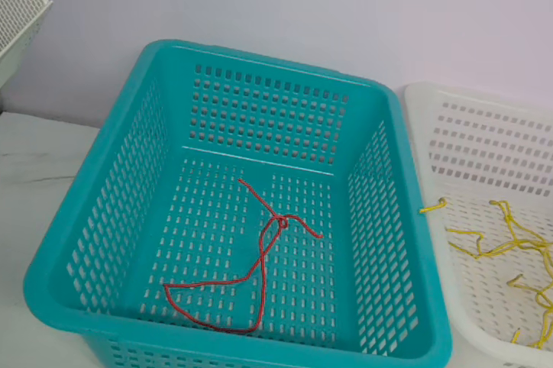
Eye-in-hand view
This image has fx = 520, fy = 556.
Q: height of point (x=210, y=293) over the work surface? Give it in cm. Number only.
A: 0.0
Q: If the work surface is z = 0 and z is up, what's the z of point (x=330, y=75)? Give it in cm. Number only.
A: 10.2
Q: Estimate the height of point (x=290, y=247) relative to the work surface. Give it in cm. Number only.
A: 0.0
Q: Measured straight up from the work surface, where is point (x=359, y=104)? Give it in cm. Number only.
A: 8.5
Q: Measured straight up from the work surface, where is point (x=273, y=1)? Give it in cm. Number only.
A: 15.1
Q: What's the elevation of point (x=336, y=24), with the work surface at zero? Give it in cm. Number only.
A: 14.3
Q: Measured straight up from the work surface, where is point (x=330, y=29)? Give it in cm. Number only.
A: 13.6
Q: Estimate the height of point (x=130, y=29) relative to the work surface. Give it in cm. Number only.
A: 9.3
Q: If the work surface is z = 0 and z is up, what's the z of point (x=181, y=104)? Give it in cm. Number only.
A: 5.0
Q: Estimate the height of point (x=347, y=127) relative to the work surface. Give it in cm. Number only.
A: 5.9
